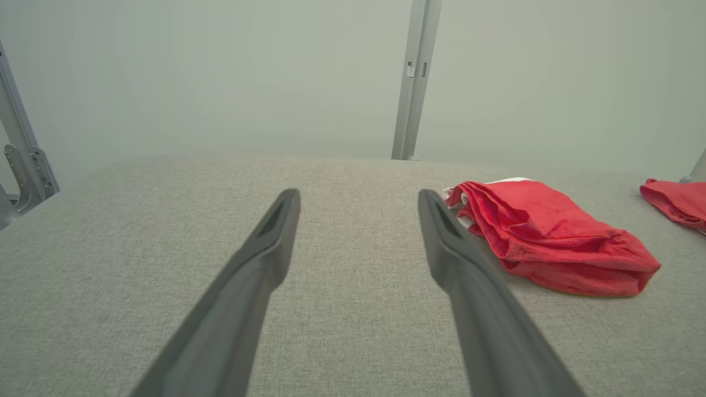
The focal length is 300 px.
The camera's distance to the point at (x=97, y=115) is greater than its distance to the point at (x=241, y=313) by 68.6 cm.
The camera's distance to the point at (x=111, y=226) is greater than its distance to the point at (x=605, y=256) by 6.6 cm.
The z-distance from the camera to the point at (x=244, y=44) is 68.5 cm.
